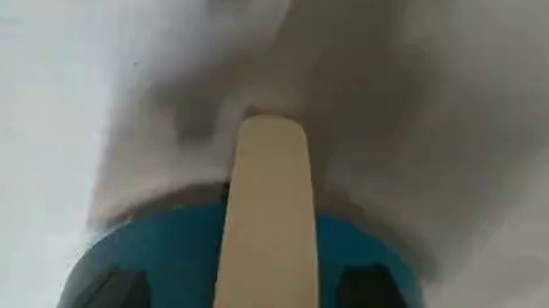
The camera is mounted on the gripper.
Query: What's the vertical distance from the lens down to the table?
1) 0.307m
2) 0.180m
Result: 2
